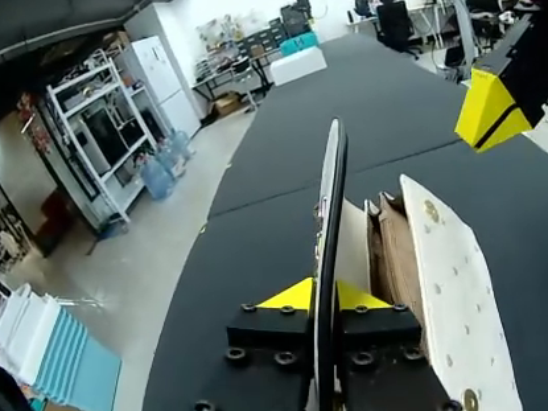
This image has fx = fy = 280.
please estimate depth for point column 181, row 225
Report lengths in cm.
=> About 251.0 cm
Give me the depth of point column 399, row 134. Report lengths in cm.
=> About 55.7 cm
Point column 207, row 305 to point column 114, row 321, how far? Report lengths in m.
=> About 1.972 m
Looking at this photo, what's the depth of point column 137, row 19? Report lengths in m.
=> About 3.969 m
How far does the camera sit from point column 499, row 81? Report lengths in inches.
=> About 3.8 in
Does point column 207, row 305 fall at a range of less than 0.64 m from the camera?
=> Yes
